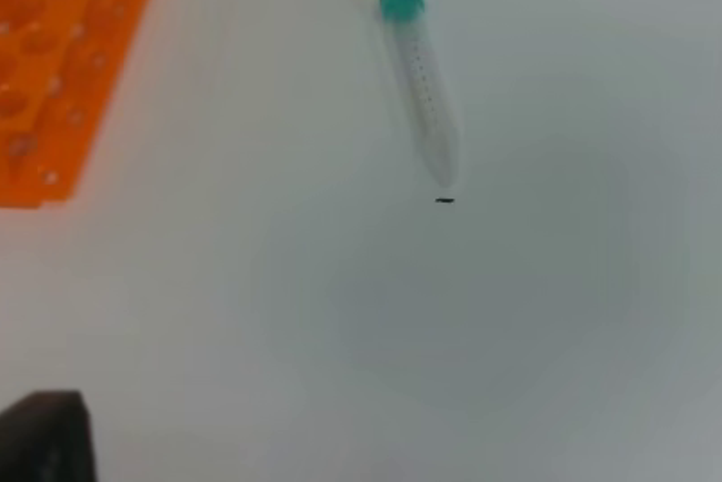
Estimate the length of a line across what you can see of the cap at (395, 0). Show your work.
True span: about 2.2 cm
Edges: (378, 0), (423, 0)
Span in the image = 423 - 378 = 45 px
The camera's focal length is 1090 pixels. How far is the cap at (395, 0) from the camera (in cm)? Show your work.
Distance from the camera = focal length * true span / span in the image = 1090 * 2.2 / 45 = 53.3 cm
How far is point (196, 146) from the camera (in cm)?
48.1
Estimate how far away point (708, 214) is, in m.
0.445
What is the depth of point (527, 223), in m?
0.446
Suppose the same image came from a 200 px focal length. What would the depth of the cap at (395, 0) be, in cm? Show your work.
Distance from the camera = focal length * true span / span in the image = 200 * 2.2 / 45 = 9.8 cm
